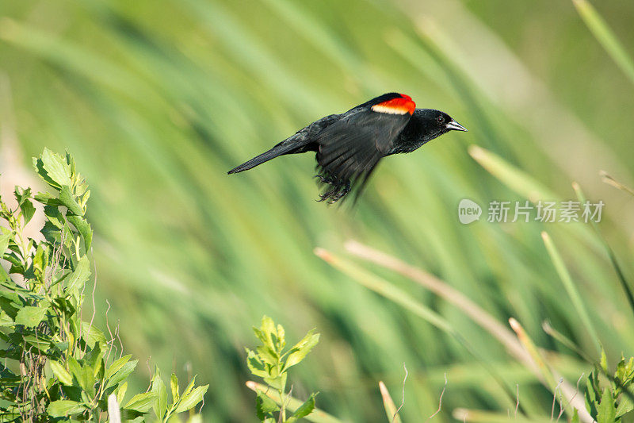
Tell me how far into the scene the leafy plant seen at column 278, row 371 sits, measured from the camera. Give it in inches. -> 29.2 in.
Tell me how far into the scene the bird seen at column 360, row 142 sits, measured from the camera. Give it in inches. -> 29.1 in.
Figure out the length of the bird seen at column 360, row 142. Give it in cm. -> 19.1 cm.
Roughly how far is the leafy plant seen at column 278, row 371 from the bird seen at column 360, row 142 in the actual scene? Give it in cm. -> 20.0 cm.
